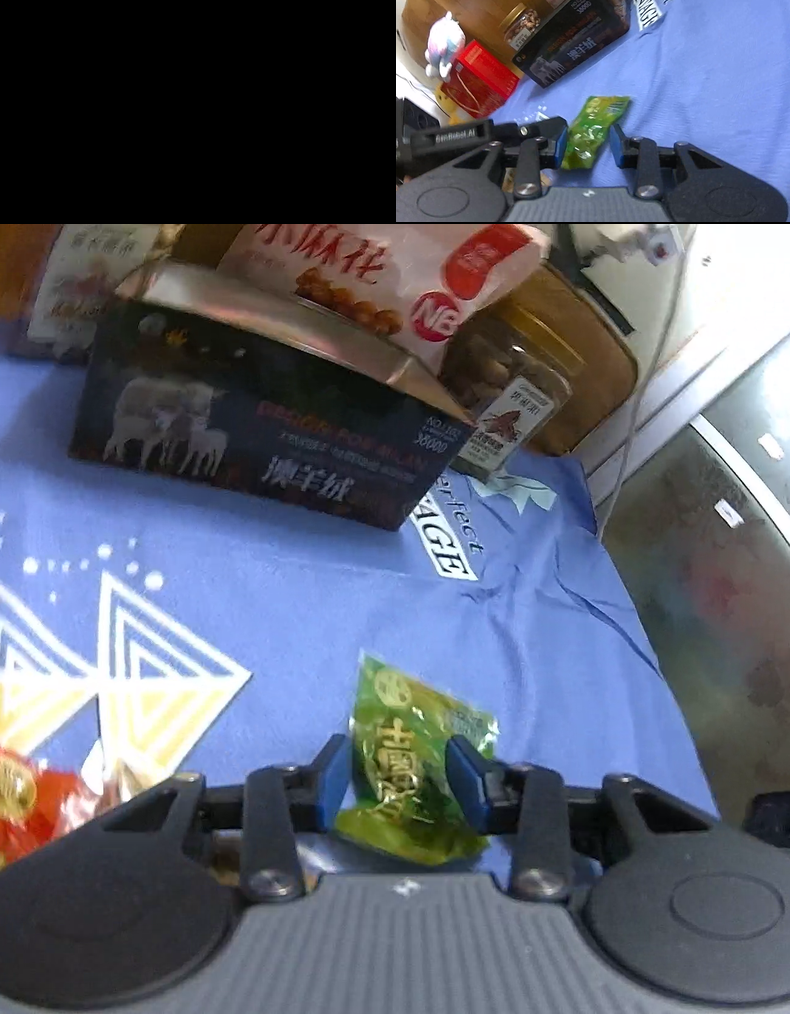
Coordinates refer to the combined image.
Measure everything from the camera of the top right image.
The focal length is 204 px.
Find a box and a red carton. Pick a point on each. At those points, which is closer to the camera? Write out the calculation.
Box: pixel (576, 42), depth ≈ 29.2 cm
Red carton: pixel (480, 75), depth ≈ 49.0 cm
Depths: 29.2 < 49.0
Answer: box
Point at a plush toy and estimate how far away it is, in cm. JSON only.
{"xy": [444, 45], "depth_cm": 43.7}
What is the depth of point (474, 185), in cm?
5.3
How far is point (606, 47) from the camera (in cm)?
28.3
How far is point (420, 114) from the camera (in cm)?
16.2
